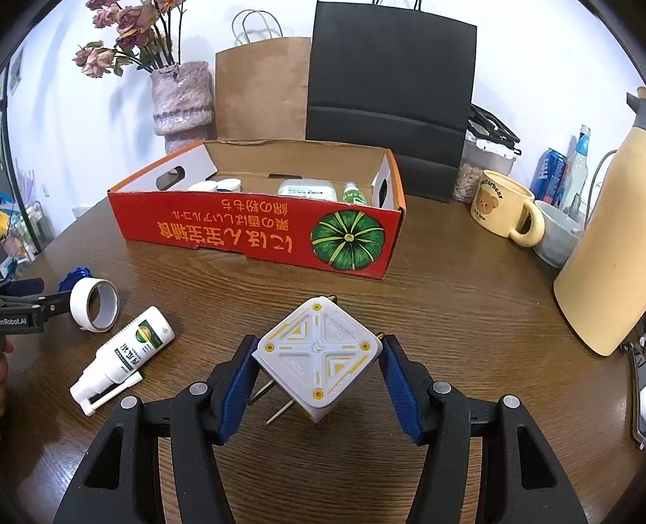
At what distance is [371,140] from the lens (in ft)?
1.16

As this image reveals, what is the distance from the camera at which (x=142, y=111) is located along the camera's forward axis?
45.5 cm

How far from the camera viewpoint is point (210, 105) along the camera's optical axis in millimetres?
403

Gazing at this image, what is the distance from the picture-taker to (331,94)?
1.052ft

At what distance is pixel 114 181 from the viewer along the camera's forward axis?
1.991ft

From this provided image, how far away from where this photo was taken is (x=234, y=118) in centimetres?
40.7

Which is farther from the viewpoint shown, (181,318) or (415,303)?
(415,303)

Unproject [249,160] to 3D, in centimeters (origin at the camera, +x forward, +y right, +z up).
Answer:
(39.5, -12.5, 17.4)

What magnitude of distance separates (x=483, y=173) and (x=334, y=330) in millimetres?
360

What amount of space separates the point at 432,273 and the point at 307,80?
37.0cm

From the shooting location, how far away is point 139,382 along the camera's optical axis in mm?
124

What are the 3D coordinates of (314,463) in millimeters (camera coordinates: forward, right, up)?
(102, -4, -107)

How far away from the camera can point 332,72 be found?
0.30 m

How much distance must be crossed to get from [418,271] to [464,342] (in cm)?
8.6

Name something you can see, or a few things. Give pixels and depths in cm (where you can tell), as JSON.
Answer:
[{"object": "white cube plug adapter", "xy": [320, 355], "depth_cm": 9.2}, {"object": "pink vase", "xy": [183, 103], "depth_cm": 34.8}, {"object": "black bag", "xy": [390, 101], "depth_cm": 31.2}, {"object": "bear mug", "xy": [503, 212], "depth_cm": 29.0}, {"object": "red cardboard box", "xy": [259, 232], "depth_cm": 20.8}, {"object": "grey bowl", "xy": [558, 239]}]

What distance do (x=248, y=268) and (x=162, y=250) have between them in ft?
0.37

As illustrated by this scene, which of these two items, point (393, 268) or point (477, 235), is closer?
point (393, 268)

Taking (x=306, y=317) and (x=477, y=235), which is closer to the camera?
(x=306, y=317)
